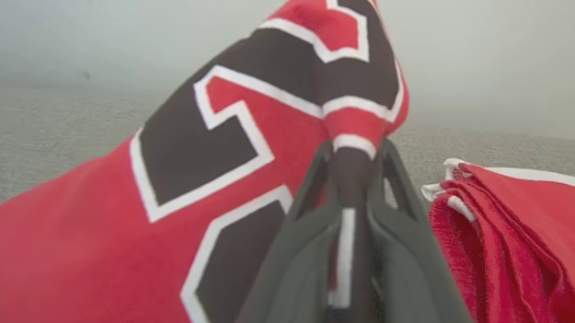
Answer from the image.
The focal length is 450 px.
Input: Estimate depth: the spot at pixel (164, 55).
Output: approximately 17.6 inches
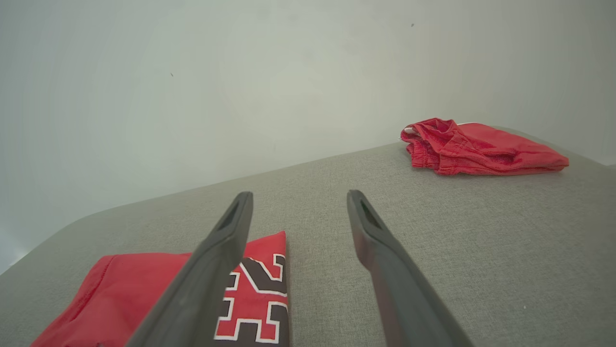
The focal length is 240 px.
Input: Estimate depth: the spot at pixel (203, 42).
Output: approximately 21.2 inches
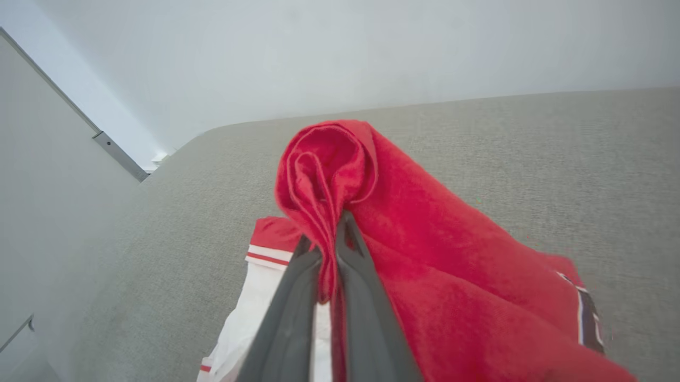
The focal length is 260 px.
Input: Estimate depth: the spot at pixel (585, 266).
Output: approximately 6.2 inches
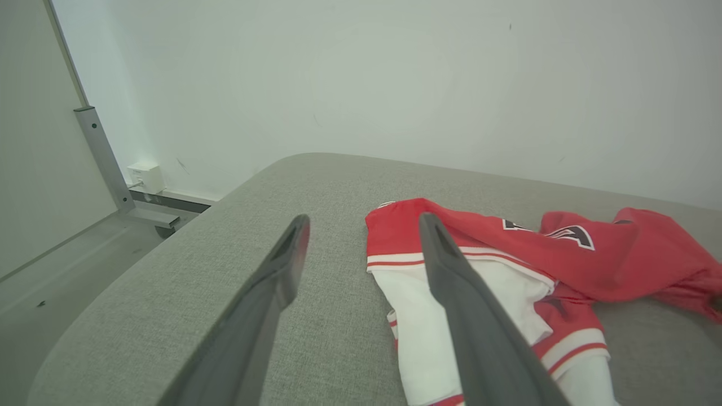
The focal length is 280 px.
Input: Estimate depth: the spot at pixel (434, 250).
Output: approximately 3.6 inches
